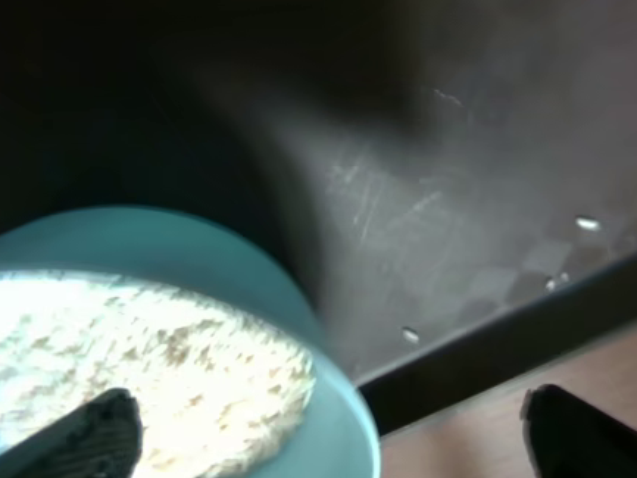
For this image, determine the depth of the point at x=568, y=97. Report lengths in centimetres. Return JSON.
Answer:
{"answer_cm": 11.5}
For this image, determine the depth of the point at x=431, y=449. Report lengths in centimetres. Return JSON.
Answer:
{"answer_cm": 18.0}
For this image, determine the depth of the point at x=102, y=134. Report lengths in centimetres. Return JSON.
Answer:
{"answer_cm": 11.1}
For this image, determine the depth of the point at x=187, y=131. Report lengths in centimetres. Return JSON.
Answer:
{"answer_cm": 11.2}
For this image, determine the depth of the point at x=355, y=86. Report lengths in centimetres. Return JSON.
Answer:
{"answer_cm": 11.0}
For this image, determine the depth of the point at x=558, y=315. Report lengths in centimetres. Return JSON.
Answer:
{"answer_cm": 14.7}
